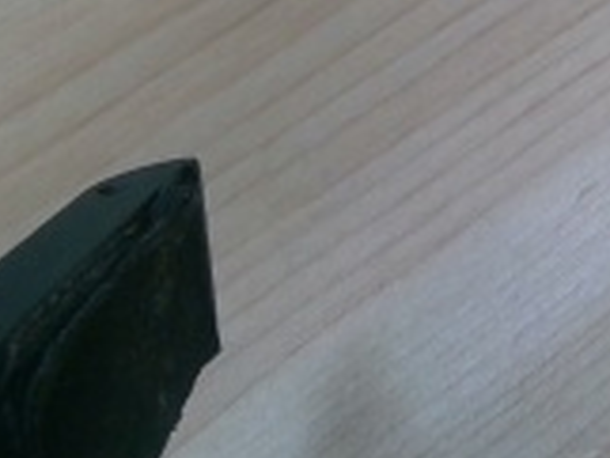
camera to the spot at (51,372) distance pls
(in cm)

7.1cm

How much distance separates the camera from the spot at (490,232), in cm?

14.2cm

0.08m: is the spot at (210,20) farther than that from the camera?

yes

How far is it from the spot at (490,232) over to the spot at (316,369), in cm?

3.7cm

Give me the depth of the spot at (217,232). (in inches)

6.1in

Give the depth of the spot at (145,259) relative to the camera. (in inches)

3.3in

